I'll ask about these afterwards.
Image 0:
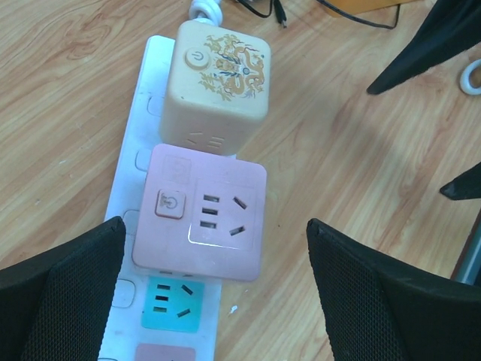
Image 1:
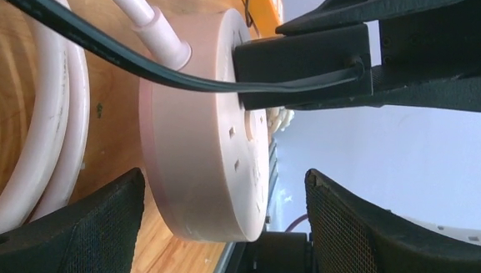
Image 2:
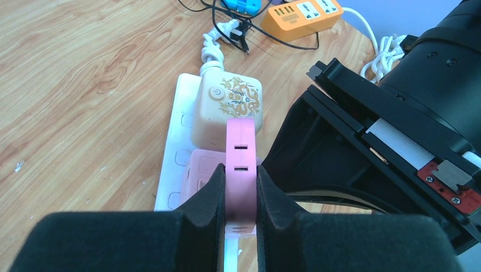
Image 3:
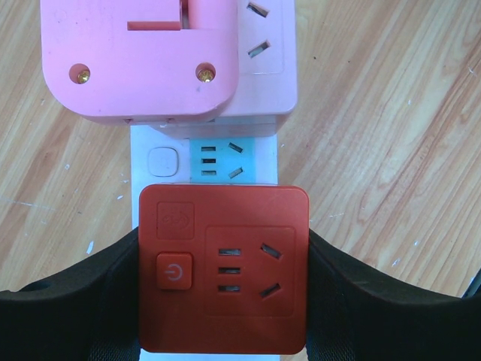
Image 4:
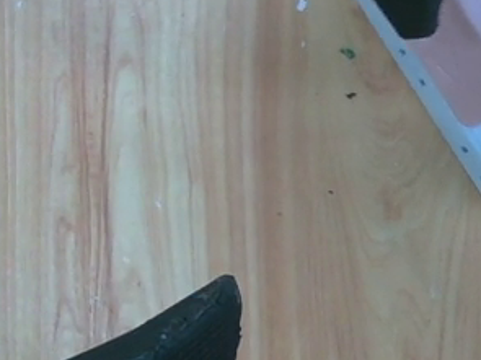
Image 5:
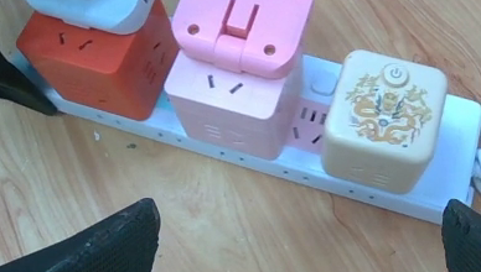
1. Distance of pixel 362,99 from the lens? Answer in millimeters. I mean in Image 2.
113 mm
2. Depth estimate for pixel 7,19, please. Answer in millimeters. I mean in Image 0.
239 mm
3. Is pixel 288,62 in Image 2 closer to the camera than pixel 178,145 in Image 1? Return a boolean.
False
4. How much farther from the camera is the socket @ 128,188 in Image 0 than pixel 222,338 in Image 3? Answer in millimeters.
91 mm
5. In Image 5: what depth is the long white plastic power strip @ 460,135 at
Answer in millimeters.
303 mm
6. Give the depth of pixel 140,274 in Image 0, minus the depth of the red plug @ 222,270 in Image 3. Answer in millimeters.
76 mm
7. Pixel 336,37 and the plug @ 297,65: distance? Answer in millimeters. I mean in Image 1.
17 mm
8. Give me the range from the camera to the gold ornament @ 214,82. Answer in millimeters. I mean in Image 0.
174 mm
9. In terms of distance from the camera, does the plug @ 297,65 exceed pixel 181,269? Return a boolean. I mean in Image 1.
False
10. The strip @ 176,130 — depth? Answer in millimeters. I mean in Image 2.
248 mm
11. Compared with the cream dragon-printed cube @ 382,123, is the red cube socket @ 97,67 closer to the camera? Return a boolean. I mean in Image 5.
False
